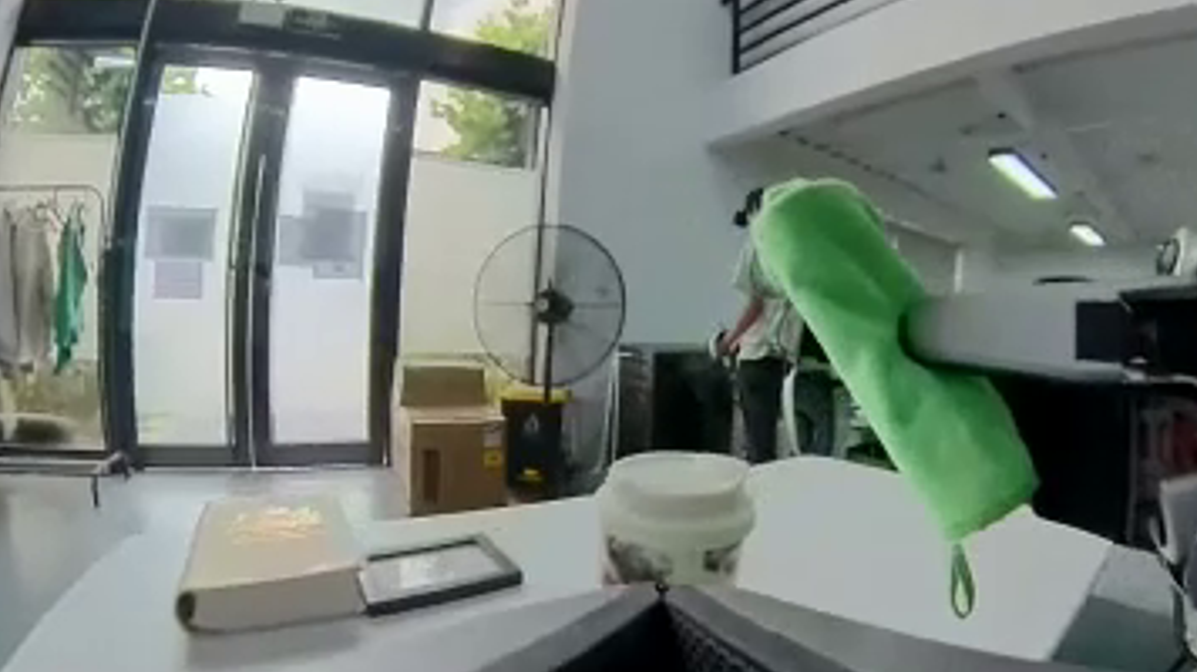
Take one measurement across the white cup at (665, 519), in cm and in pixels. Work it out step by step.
Physical size ≈ 7.9 cm
Opposite edges: (603, 519), (754, 519)
Apparent size = 754 − 603 = 151 px
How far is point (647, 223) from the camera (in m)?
3.480
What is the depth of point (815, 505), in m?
0.751
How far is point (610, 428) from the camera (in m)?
2.954
